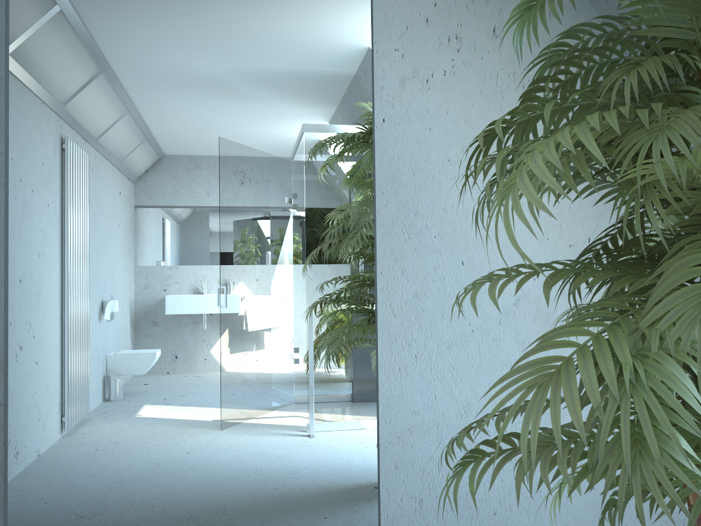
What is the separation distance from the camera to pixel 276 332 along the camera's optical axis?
189 centimetres

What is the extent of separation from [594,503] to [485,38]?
1605 millimetres

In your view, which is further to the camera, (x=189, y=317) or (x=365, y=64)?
(x=365, y=64)

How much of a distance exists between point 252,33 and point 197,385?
1.11 metres

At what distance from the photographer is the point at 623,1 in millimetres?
1218

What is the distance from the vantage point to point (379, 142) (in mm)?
1954

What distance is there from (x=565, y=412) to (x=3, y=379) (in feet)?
5.74

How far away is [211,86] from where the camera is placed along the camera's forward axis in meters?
1.88

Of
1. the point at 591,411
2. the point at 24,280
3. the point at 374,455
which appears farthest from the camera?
the point at 374,455

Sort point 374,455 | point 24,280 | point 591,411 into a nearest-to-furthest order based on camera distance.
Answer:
1. point 591,411
2. point 24,280
3. point 374,455

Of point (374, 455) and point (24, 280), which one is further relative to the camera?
point (374, 455)

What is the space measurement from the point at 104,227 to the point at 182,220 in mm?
227

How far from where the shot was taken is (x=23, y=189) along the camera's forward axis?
1.78 metres

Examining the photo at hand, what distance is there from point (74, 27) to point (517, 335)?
1.68m

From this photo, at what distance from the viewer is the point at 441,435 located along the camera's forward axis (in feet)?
6.43

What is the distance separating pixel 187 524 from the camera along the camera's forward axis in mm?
1830

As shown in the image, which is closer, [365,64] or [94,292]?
[94,292]

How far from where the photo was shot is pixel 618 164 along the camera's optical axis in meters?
1.04

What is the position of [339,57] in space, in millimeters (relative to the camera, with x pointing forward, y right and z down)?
(1956, -36, -663)

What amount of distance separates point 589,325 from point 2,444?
1.66m

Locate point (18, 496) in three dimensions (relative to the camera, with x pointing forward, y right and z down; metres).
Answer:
(1.75, -0.96, 0.67)

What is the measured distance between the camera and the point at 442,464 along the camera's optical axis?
6.42 feet

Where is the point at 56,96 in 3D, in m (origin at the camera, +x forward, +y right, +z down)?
(1.80, -0.87, -0.50)
